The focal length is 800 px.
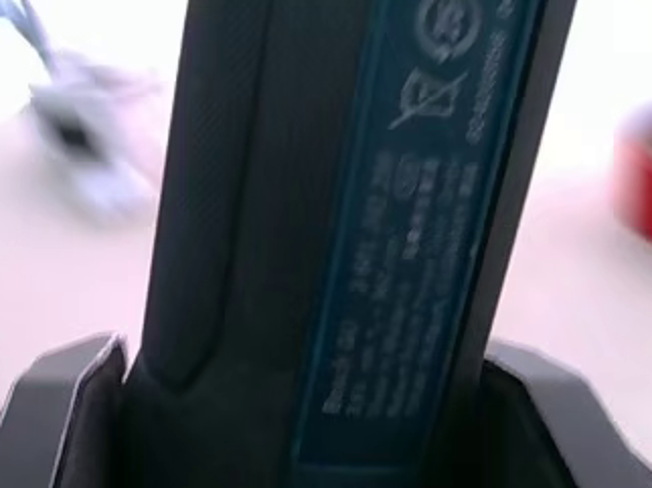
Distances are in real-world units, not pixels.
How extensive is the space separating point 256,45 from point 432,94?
15 millimetres

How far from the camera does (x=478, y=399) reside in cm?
8.0

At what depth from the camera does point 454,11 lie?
0.215 ft

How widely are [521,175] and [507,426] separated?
23mm

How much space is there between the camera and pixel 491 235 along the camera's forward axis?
0.071 m

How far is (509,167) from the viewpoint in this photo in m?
0.070

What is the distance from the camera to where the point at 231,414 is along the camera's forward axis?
70mm

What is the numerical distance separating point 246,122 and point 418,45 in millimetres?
15

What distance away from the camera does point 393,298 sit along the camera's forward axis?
0.069 meters

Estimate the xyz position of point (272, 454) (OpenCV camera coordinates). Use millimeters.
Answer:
(-5, 19, 70)

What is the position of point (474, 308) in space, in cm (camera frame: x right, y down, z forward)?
(1.3, 0.6, 7.2)

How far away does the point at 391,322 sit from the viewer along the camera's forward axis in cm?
6.9

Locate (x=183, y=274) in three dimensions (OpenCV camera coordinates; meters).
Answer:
(-0.013, 0.003, 0.071)

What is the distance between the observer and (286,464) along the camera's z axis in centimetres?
7.0

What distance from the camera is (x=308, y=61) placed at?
0.065 m
